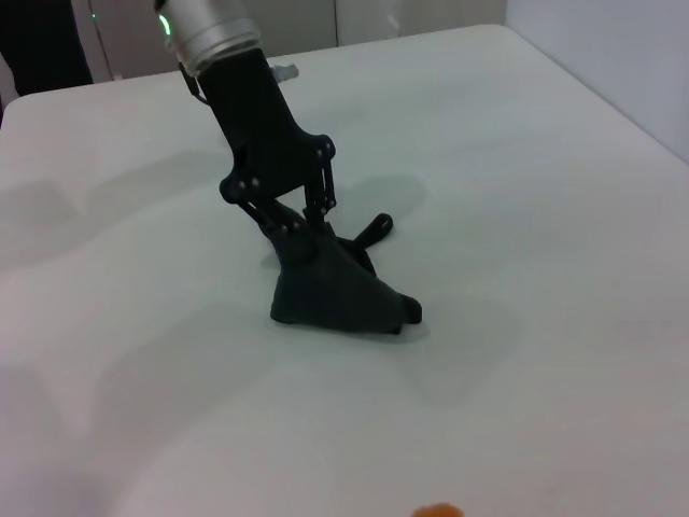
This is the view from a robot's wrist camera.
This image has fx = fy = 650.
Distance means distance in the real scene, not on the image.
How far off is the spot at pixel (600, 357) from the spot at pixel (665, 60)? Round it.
Around 30 cm
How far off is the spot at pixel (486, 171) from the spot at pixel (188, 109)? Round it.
Around 31 cm
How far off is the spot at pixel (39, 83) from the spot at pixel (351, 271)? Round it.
Around 95 cm
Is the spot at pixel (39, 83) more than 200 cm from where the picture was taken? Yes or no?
No
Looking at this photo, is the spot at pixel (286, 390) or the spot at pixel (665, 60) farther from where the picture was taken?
The spot at pixel (665, 60)
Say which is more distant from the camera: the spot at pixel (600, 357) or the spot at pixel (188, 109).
The spot at pixel (188, 109)
